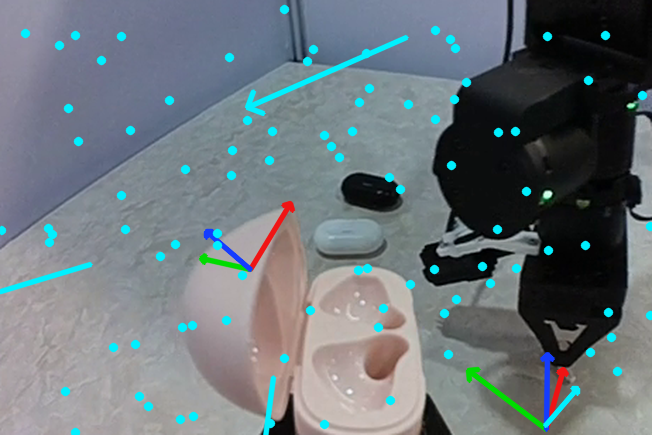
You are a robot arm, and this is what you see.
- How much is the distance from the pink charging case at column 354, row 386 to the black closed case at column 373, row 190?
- 17.5 in
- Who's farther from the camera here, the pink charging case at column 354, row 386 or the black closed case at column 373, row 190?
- The black closed case
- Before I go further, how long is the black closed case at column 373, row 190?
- 2.6 in
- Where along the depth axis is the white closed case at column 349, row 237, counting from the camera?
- 17.9 in
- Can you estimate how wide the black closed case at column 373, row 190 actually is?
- 1.5 in
